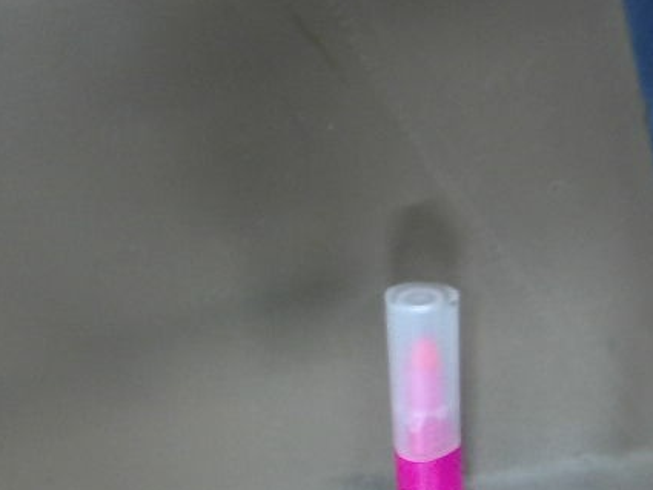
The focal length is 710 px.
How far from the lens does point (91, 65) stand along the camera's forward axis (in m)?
0.159

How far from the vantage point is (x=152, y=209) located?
0.542 ft

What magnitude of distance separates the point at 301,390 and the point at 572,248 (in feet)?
0.232

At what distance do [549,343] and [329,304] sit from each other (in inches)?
1.94

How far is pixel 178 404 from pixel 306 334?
0.040 meters

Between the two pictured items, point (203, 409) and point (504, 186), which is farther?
point (203, 409)

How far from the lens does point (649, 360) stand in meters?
0.145

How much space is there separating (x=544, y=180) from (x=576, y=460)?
65 mm

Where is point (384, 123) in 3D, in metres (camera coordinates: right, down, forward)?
(0.012, -0.025, 0.146)

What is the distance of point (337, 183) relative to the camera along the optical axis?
0.499ft

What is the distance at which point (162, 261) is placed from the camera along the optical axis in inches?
6.63

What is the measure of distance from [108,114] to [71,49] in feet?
0.049

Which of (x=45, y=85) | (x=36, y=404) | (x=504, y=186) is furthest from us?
(x=36, y=404)

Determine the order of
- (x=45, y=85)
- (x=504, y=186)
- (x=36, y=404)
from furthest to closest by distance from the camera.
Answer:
(x=36, y=404), (x=45, y=85), (x=504, y=186)

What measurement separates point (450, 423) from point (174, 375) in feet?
0.226

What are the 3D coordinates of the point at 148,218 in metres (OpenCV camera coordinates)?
(-0.040, -0.006, 0.166)

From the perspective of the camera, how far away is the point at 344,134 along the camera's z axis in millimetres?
149

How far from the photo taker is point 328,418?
0.169 meters

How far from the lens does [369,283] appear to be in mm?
157

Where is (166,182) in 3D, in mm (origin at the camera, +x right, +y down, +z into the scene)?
(-35, -14, 162)

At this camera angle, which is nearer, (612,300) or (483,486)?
(612,300)

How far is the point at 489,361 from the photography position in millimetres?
155

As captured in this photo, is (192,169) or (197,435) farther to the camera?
(197,435)
